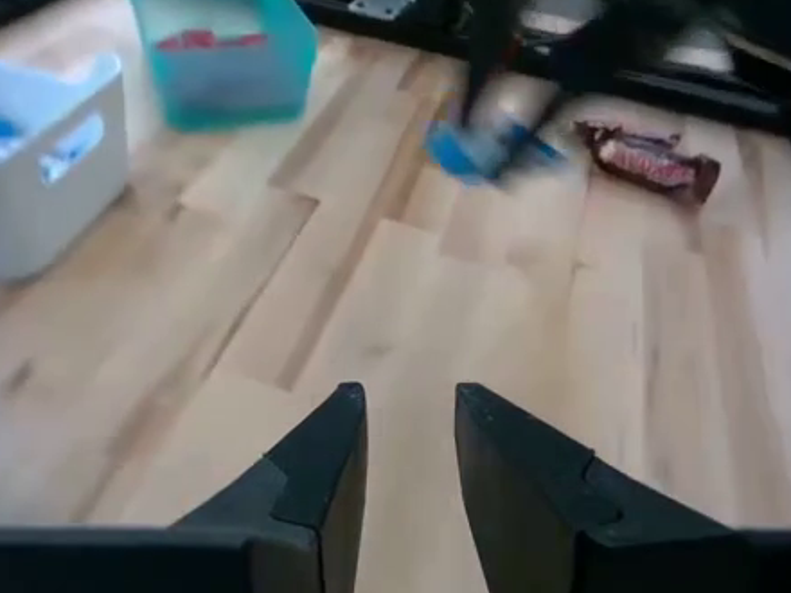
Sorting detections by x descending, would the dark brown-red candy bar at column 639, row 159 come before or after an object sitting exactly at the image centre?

before

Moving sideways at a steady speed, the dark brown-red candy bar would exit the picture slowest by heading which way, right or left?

left

